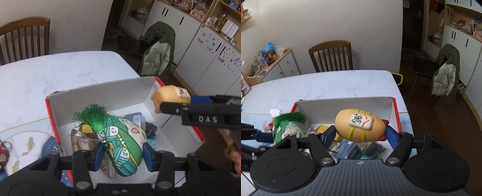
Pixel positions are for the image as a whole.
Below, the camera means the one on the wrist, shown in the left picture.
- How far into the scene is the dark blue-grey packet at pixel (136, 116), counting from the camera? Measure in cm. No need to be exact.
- ~31 centimeters.
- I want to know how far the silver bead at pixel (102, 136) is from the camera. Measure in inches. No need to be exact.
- ~5 inches.
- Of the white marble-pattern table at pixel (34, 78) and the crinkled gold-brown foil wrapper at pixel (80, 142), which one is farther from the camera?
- The white marble-pattern table.
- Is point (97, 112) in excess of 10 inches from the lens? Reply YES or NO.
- NO.
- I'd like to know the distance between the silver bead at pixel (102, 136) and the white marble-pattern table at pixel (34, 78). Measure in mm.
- ~385 millimeters.
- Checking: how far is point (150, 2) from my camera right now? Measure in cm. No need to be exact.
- ~209 centimeters.
